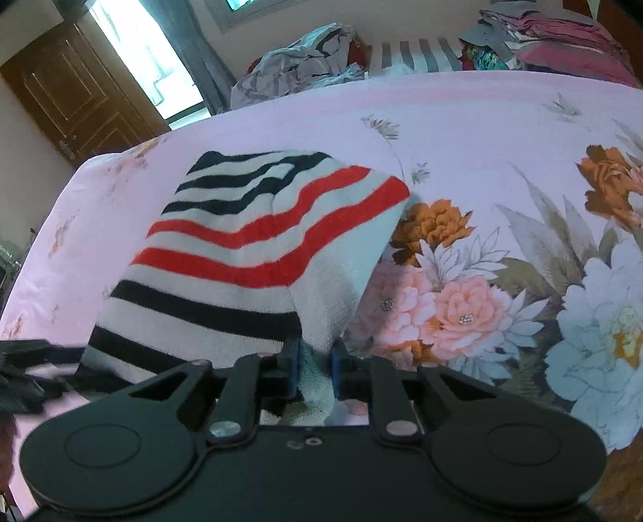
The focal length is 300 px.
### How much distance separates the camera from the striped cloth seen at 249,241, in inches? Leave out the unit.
7.4

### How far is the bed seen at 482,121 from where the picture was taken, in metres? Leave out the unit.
0.243

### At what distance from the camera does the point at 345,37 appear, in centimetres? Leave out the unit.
103.2

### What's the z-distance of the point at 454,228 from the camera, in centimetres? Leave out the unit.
19.8

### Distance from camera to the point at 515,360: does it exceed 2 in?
Yes.

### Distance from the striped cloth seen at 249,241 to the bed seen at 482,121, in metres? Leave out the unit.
0.260

